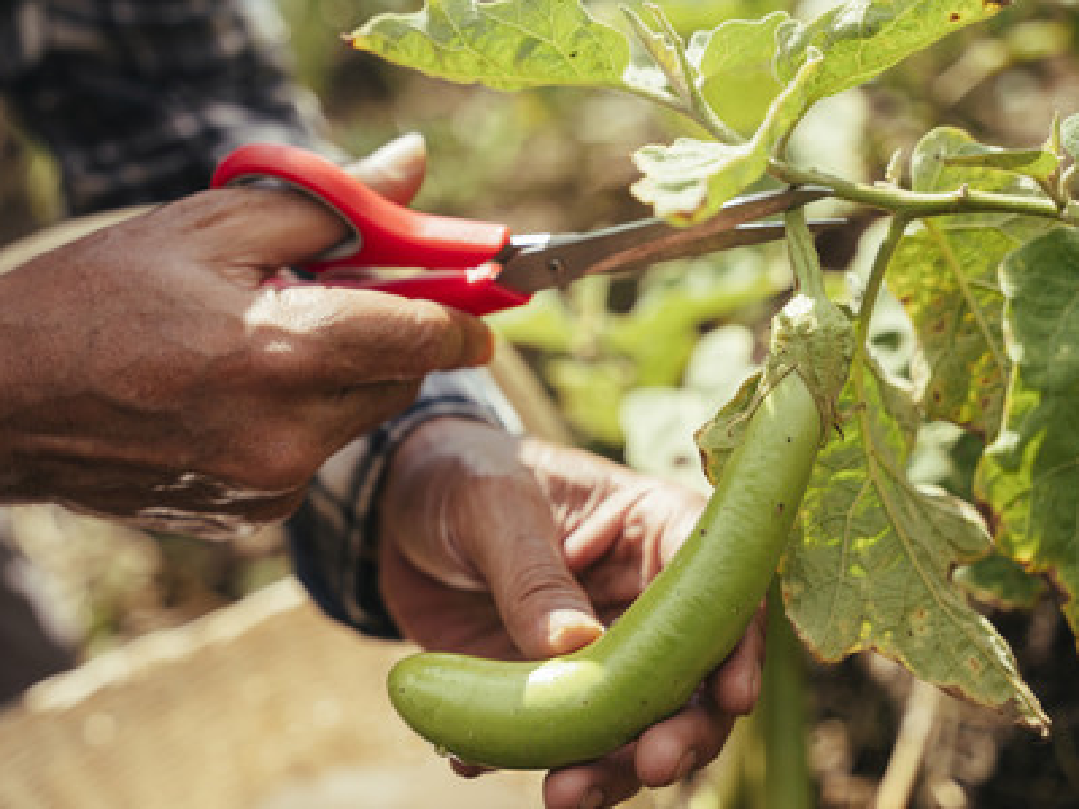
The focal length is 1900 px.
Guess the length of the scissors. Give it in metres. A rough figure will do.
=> Approximately 0.20 metres.
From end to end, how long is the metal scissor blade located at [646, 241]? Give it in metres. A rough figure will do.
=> Approximately 0.10 metres.
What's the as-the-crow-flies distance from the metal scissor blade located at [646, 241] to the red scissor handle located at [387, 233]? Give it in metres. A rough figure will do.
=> Approximately 0.09 metres.
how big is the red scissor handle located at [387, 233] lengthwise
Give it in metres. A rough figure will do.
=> Approximately 0.10 metres.
